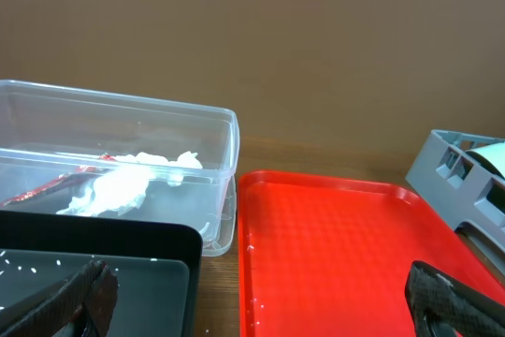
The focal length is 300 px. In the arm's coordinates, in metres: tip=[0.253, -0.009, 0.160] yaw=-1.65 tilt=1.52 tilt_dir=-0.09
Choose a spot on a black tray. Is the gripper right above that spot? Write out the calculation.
Black tray: at (41, 239)
Where the gripper would land: below the image
Offset right in the image ≈ -0.186 m
Offset up in the image ≈ 0.152 m
Image right, in the arm's axes = (cos(yaw), sin(yaw)) = (cos(-1.65), sin(-1.65)) = (-0.079, -0.997)
Image up, in the arm's axes = (-sin(yaw), cos(yaw)) = (0.997, -0.079)
Move = offset right × image right + offset up × image up = -0.186 × (-0.079, -0.997) + 0.152 × (0.997, -0.079) = (0.166, 0.173) m
Goal = tip + move = (0.253, -0.009) + (0.166, 0.173) = (0.419, 0.164) m
Distance to move = √(0.166² + 0.173²) = 0.240 m
Lined up (within 0.02 m)? 0.240 ≥ 0.02, so no
